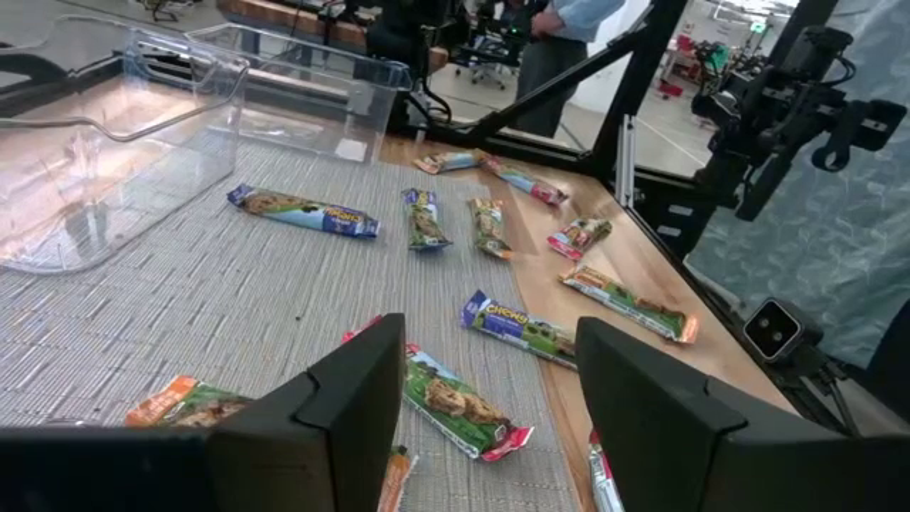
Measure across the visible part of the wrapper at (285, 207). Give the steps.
Physical size ≈ 14.3 cm
Opposite edges: (228, 194), (379, 229)
Size in pixels = √((379 − 228)² + (229 − 194)²) = 155 px
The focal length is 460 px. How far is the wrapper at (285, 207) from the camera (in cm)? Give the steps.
Distance = focal length × physical size / size in pixels = 460 × 14.3 / 155 = 42.4 cm
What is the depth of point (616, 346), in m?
0.089
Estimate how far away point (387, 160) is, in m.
0.618
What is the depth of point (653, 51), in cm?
71.0
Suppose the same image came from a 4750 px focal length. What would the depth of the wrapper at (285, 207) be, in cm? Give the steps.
Distance = focal length × physical size / size in pixels = 4750 × 14.3 / 155 = 438.2 cm
